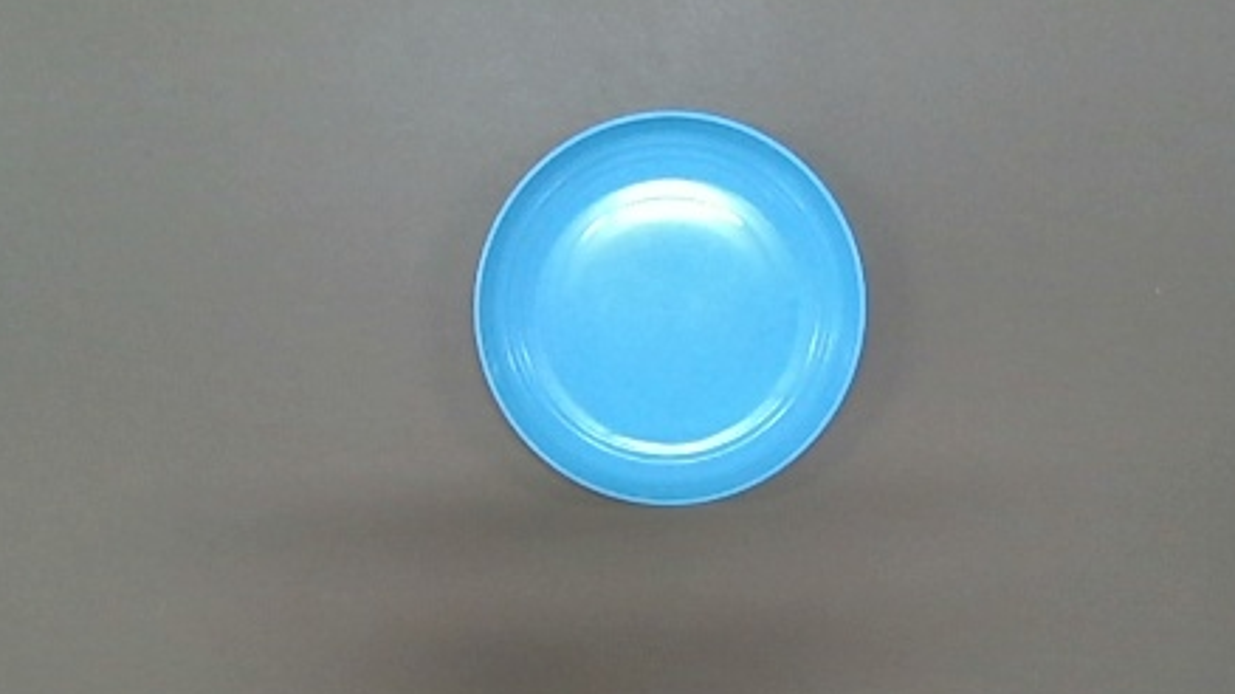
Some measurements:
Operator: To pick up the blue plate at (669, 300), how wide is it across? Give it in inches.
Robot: 7.7
